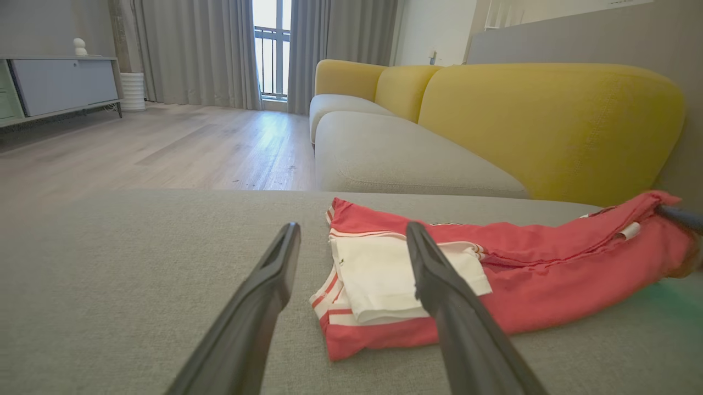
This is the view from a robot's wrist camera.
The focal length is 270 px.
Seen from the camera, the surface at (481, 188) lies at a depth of 68.4 centimetres.
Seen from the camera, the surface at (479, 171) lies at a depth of 74.3 centimetres.
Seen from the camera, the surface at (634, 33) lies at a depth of 77.6 centimetres.
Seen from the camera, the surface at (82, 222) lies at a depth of 29.9 centimetres.
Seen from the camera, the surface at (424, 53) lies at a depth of 230.8 centimetres.
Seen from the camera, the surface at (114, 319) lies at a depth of 19.1 centimetres.
